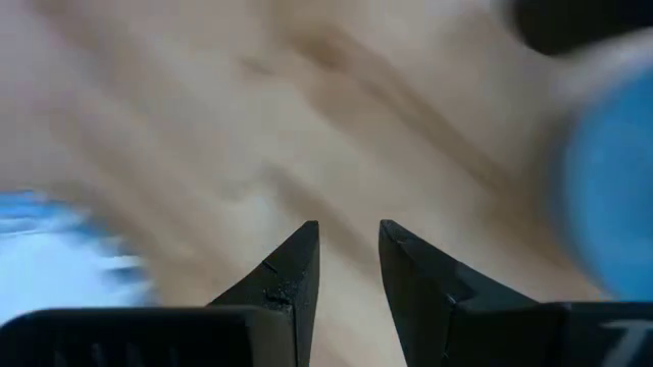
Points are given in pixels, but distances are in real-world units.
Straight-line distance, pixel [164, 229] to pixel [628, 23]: 35.1 cm.
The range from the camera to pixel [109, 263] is 25.1 cm.
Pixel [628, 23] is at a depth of 21.4 cm.
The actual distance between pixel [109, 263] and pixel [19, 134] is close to 13.0 cm.
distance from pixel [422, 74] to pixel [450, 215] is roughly 10.6 cm
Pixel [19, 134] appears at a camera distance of 26.4 cm.
